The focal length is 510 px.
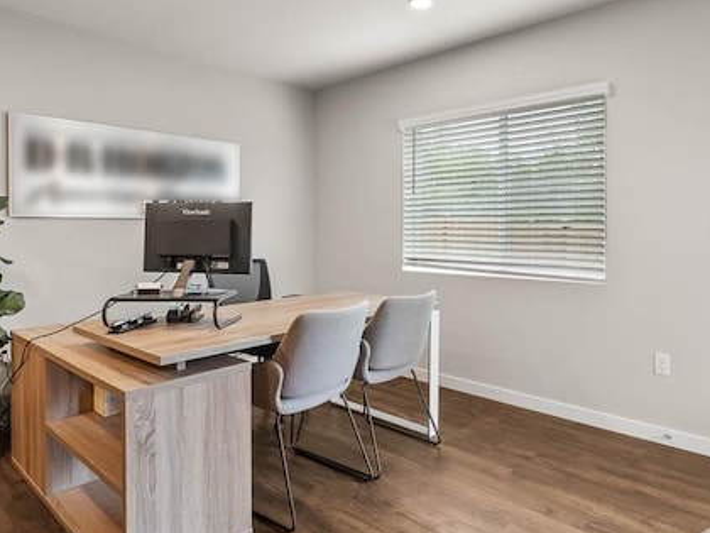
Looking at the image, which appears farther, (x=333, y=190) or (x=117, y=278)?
(x=333, y=190)

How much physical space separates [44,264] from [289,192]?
1.99m

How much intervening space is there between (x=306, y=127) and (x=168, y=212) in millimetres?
2586

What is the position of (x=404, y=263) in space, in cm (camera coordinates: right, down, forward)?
(39, -3, 400)

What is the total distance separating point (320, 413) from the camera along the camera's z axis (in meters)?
3.28

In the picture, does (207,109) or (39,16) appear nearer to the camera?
(39,16)

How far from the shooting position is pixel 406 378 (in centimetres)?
398

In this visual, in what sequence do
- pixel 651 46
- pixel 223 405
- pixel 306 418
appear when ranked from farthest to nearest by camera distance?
1. pixel 306 418
2. pixel 651 46
3. pixel 223 405

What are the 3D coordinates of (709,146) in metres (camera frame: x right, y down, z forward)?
(1.79, -0.61, 2.50)

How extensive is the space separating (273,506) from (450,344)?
6.17ft

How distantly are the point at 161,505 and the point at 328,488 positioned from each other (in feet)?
2.71

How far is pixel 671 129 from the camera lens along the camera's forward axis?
2.62m

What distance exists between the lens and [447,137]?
367 centimetres

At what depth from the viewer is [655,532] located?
199cm

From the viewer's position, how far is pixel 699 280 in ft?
8.50

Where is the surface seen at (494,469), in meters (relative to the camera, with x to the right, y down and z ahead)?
(0.68, 0.97, 2.51)

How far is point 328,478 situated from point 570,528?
1040mm

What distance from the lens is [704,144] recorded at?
252 centimetres

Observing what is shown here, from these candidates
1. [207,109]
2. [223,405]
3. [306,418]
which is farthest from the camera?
[207,109]

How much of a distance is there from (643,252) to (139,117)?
3.31 m

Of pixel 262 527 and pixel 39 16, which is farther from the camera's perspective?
pixel 39 16

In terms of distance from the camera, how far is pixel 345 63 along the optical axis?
385 centimetres

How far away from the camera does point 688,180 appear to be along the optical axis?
8.48 feet
